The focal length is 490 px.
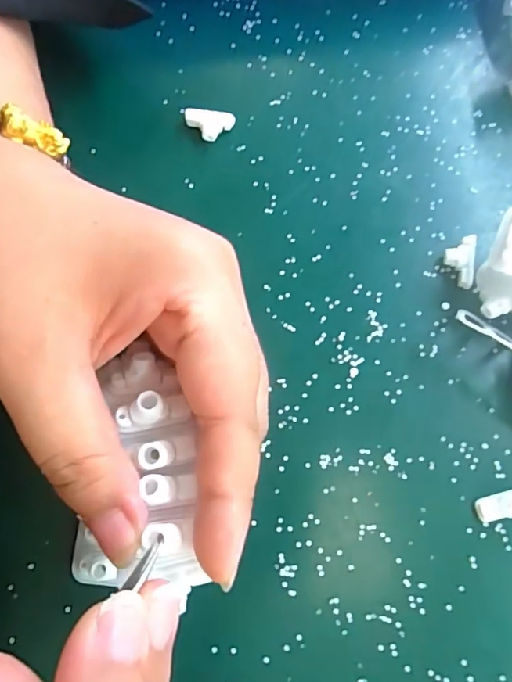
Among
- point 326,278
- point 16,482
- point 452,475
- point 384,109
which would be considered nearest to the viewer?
point 16,482

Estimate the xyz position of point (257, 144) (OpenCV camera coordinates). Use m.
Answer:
(0.001, -0.094, 0.234)

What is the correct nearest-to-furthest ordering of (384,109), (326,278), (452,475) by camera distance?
1. (452,475)
2. (326,278)
3. (384,109)

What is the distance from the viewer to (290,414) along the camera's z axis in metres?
0.200

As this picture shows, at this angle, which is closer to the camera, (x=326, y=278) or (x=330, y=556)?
(x=330, y=556)

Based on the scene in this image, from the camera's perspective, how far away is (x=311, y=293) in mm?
214

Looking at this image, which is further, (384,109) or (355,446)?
(384,109)

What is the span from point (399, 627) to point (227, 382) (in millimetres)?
124

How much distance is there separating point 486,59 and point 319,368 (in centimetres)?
18.3

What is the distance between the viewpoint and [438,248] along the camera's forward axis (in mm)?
219

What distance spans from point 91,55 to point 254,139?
0.096 meters

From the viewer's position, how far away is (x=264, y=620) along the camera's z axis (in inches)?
7.14

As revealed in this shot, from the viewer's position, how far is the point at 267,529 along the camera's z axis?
7.46 inches

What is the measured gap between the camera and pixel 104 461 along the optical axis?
0.409 feet

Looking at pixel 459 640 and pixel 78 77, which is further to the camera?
pixel 78 77

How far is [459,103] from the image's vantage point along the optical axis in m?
0.239

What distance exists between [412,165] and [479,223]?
4.1 centimetres

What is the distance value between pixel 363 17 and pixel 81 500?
263 millimetres

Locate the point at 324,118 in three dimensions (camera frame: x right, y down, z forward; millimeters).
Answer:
(33, -107, 237)

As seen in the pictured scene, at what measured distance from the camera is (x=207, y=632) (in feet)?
0.592

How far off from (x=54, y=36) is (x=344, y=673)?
308 mm

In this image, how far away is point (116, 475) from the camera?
0.414ft

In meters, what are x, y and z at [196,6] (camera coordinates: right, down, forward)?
(-0.031, -0.175, 0.257)
